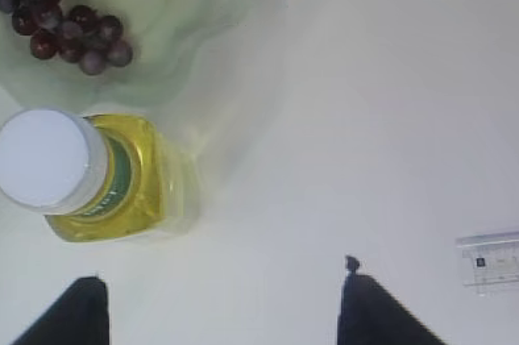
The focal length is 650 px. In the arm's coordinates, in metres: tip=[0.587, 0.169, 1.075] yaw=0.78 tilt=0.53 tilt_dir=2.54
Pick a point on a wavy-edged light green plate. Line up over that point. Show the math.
Wavy-edged light green plate: pixel (173, 9)
Going straight down, the gripper lands at: (269, 274)
Error right in the image ≈ -0.067 m
Error up in the image ≈ 0.184 m
Image right, in the arm's axes = (cos(yaw), sin(yaw)) = (cos(0.78), sin(0.78)) = (0.711, 0.703)
Image up, in the arm's axes = (-sin(yaw), cos(yaw)) = (-0.703, 0.711)
Move = error right * image right + error up * image up = -0.067 * (0.711, 0.703) + 0.184 * (-0.703, 0.711) = (-0.177, 0.084) m
Goal = tip + move = (0.587, 0.169) + (-0.177, 0.084) = (0.410, 0.253) m
Distance to move = sqrt((-0.177)^2 + 0.084^2) = 0.196 m
Already lined up (within 0.02 m)? 0.196 >= 0.02, so no
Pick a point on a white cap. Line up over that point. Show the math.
White cap: pixel (49, 157)
Going straight down, the gripper lands at: (269, 274)
Error right in the image ≈ -0.075 m
Error up in the image ≈ 0.048 m
Image right, in the arm's axes = (cos(yaw), sin(yaw)) = (cos(0.78), sin(0.78)) = (0.711, 0.703)
Image up, in the arm's axes = (-sin(yaw), cos(yaw)) = (-0.703, 0.711)
Move = error right * image right + error up * image up = -0.075 * (0.711, 0.703) + 0.048 * (-0.703, 0.711) = (-0.087, -0.019) m
Goal = tip + move = (0.587, 0.169) + (-0.087, -0.019) = (0.500, 0.150) m
Distance to move = sqrt((-0.087)^2 + (-0.019)^2) = 0.089 m
Already lined up (within 0.02 m)? 0.089 >= 0.02, so no
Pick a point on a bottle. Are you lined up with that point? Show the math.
Bottle: pixel (102, 174)
Going straight down, the gripper lands at: (269, 274)
Error right in the image ≈ -0.060 m
Error up in the image ≈ 0.044 m
Image right, in the arm's axes = (cos(yaw), sin(yaw)) = (cos(0.78), sin(0.78)) = (0.711, 0.703)
Image up, in the arm's axes = (-sin(yaw), cos(yaw)) = (-0.703, 0.711)
Move = error right * image right + error up * image up = -0.060 * (0.711, 0.703) + 0.044 * (-0.703, 0.711) = (-0.074, -0.011) m
Goal = tip + move = (0.587, 0.169) + (-0.074, -0.011) = (0.513, 0.158) m
Distance to move = sqrt((-0.074)^2 + (-0.011)^2) = 0.075 m
Lined up (within 0.02 m)? 0.075 >= 0.02, so no
